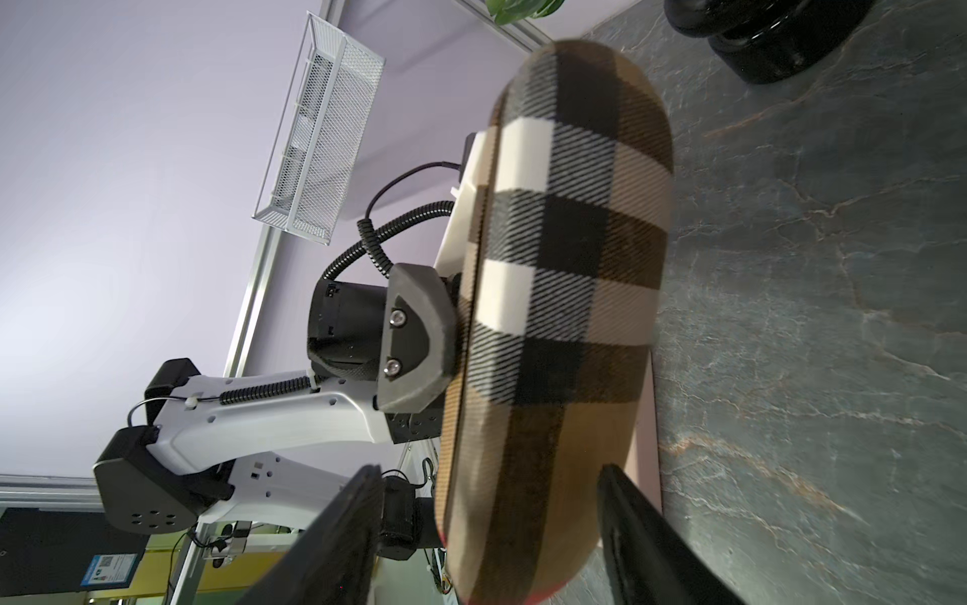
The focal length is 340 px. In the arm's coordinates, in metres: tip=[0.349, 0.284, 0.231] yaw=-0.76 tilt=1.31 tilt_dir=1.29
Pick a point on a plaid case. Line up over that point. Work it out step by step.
Plaid case: pixel (569, 230)
Going straight down, the gripper lands at: (830, 510)
Offset right in the image: about 0.053 m (measured parallel to the ground, though from here the point appears left of the landing spot)
Offset up in the image: about 0.045 m
Image right, in the arm's axes = (cos(yaw), sin(yaw)) = (cos(-0.76), sin(-0.76)) = (0.725, -0.689)
Image up, in the arm's axes = (-sin(yaw), cos(yaw)) = (0.689, 0.725)
Move = offset right * image right + offset up * image up = 0.053 * (0.725, -0.689) + 0.045 * (0.689, 0.725) = (0.069, -0.004) m
New position = tip + move = (0.349, 0.284) + (0.069, -0.004) = (0.418, 0.280) m
Distance to move = sqrt(0.069^2 + (-0.004)^2) = 0.069 m
Already lined up (within 0.02 m)? 0.069 >= 0.02, so no
